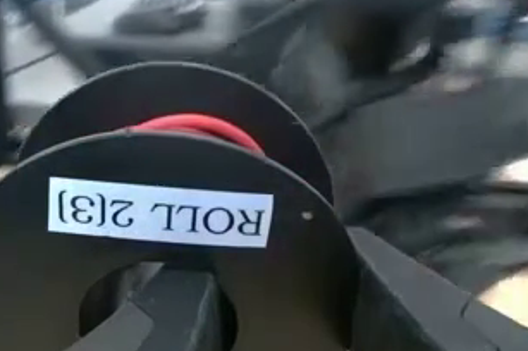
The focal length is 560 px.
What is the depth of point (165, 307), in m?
0.072
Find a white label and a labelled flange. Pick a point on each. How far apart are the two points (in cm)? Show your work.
White label: at (112, 210), depth ≈ 8.6 cm
Labelled flange: at (140, 92), depth ≈ 10.7 cm
Difference in the image plane ≈ 2.1 cm
Depth difference = 10.7 - 8.6 = 2.1 cm
Distance = √(difference in the image plane² + depth difference²) = √(2.1² + 2.1²) = 3.0 cm
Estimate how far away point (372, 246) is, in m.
0.094
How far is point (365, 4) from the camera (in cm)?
21.9
